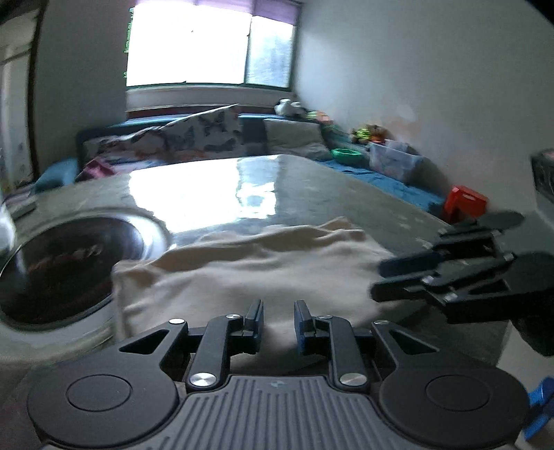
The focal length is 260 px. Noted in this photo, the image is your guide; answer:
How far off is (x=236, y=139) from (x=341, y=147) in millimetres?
1060

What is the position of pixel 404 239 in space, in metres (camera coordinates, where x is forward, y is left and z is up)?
(0.349, -0.188, 0.008)

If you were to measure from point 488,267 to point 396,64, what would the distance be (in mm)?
2508

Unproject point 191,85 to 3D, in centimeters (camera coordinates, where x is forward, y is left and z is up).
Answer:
(225.3, 92.8, 170.6)

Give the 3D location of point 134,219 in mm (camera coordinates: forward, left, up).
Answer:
(329, 207, 35)

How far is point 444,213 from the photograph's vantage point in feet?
5.12

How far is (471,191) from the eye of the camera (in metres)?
1.46

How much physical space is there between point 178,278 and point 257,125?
2.17m

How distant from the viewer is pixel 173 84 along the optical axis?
2188mm

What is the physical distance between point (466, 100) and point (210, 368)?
2298 millimetres

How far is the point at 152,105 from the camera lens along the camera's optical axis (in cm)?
208.5

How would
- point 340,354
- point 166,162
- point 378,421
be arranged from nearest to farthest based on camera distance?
point 378,421, point 340,354, point 166,162

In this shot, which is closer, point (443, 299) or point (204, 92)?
point (443, 299)

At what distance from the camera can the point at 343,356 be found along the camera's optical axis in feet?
0.24

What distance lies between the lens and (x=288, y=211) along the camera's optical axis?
0.39 metres

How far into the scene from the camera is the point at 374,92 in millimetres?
2053

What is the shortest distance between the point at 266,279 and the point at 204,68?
2.99m

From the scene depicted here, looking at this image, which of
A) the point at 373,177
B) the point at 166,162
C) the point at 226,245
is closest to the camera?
the point at 226,245

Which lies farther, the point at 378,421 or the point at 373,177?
the point at 373,177

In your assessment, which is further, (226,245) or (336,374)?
(226,245)

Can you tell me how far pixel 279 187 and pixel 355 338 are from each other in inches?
16.75

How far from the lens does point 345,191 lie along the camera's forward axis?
502mm

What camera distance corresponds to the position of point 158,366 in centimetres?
6.1
